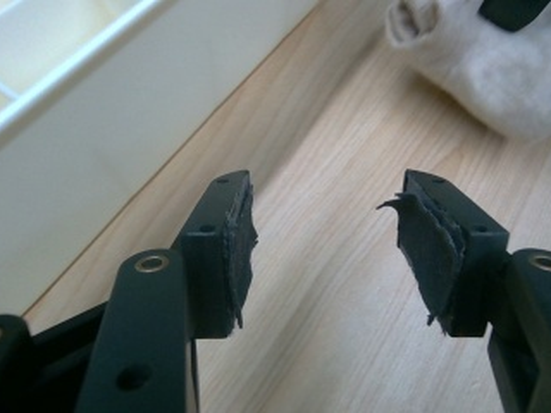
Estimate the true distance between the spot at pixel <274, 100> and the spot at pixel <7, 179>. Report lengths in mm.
120
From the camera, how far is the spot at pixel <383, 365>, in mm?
139
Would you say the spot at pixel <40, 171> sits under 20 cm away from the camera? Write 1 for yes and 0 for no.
1
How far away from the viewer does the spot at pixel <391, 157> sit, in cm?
17.5
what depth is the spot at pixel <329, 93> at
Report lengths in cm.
19.0
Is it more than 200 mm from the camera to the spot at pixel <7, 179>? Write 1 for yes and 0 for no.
0
